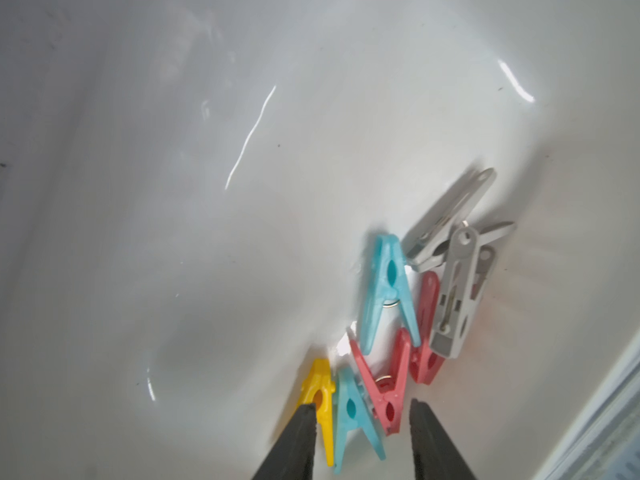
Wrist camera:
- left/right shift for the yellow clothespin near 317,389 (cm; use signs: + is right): -1.3
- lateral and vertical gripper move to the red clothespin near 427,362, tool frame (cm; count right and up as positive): (4.5, -2.8)
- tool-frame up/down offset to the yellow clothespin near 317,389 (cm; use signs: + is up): -3.3
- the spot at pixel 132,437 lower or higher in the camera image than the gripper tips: lower
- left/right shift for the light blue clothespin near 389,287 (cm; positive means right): 2.3
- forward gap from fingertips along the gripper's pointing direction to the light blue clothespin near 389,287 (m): 0.049
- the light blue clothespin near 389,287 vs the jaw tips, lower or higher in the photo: higher
